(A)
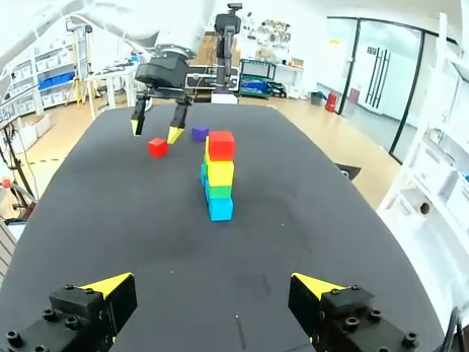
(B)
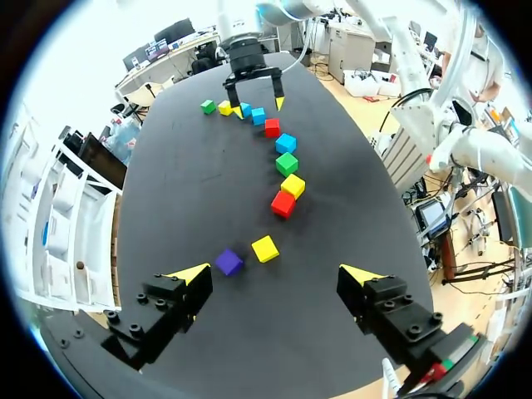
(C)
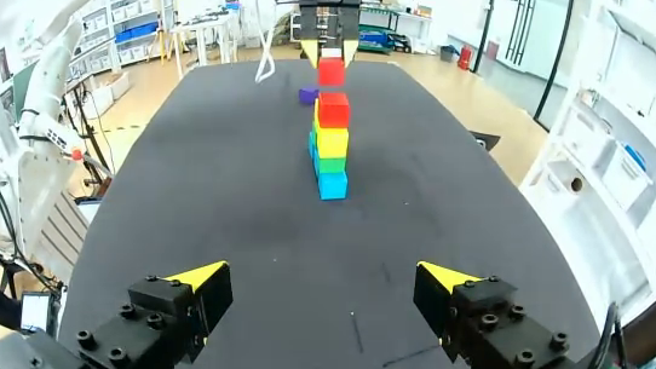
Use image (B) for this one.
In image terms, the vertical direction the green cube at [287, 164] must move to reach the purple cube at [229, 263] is down.
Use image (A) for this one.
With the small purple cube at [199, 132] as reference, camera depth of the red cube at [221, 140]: closer.
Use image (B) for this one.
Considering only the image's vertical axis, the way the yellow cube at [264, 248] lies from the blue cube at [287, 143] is down.
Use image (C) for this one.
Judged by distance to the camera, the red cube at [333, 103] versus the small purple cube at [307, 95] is closer.
